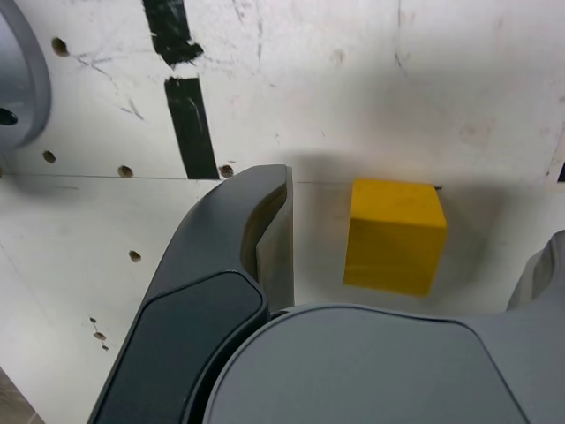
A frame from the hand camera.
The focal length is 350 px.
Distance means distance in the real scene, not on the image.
distance between the spot at pixel x=93, y=331 and the spot at pixel x=156, y=39: 10 inches
the spot at pixel x=165, y=96 camera distance: 7 inches
the spot at pixel x=422, y=57 depth estimate: 6 inches
the spot at pixel x=470, y=48/the spot at pixel x=178, y=109 farther from lens: The spot at pixel x=178, y=109
